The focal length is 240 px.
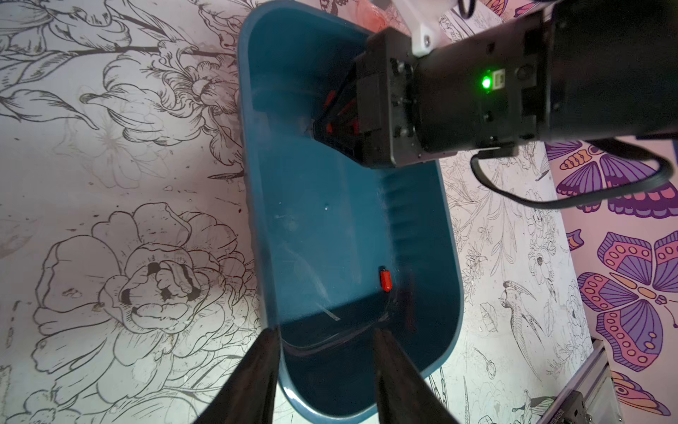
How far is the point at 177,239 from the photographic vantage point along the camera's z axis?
15.6 centimetres

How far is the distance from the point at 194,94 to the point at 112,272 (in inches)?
4.84

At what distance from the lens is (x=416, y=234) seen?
0.710 feet

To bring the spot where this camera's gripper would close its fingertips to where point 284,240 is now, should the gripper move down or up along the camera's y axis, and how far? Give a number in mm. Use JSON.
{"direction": "up", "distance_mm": 27}

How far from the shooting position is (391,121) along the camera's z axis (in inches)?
4.68

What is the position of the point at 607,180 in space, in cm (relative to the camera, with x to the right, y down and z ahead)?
(59.2, -5.7, 49.9)

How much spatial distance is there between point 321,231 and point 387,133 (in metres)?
0.103

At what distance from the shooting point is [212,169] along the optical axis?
0.174 metres

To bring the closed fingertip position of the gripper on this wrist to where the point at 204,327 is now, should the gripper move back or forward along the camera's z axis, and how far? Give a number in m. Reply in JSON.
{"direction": "forward", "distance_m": 0.061}

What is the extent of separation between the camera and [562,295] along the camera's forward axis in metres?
0.458

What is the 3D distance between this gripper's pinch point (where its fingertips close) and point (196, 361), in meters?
0.107

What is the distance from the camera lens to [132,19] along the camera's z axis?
164mm

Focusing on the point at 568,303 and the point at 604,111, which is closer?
the point at 604,111

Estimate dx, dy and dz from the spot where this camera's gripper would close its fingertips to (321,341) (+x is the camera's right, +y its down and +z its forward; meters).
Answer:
(-0.004, 0.046, 0.089)

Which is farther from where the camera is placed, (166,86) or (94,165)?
(166,86)

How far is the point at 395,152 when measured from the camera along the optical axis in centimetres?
12.3

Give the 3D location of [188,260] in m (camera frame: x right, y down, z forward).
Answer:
(-0.091, 0.032, 0.157)

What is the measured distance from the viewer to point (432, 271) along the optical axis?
205mm

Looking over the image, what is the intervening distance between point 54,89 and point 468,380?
43.6cm

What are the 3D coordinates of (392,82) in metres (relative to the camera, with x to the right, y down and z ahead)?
(0.033, -0.059, 0.119)

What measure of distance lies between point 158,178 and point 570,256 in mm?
737

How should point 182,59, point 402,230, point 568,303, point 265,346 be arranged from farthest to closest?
point 568,303 > point 402,230 > point 182,59 > point 265,346

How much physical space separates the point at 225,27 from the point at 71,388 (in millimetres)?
245

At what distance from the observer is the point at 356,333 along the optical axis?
199 mm

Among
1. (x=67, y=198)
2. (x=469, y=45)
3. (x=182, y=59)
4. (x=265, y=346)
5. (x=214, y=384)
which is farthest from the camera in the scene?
(x=182, y=59)

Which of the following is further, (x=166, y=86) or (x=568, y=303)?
(x=568, y=303)

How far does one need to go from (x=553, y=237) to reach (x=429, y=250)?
0.460 meters
